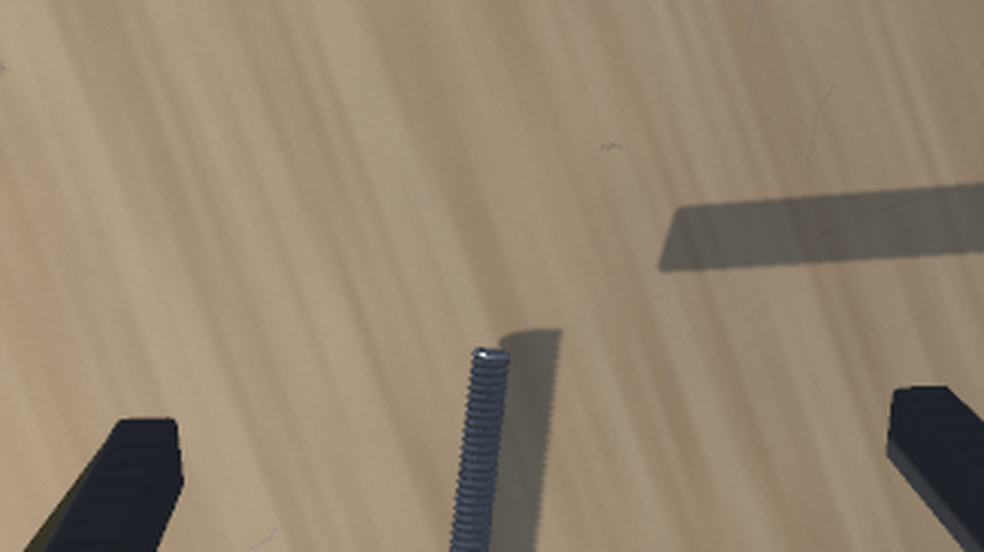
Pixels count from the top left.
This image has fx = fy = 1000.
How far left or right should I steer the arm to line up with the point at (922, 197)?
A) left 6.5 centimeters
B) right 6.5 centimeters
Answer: B
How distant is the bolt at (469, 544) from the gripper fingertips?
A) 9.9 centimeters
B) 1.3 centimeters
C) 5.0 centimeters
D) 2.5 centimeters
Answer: C
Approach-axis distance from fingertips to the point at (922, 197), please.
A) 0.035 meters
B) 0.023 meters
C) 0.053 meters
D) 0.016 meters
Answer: C
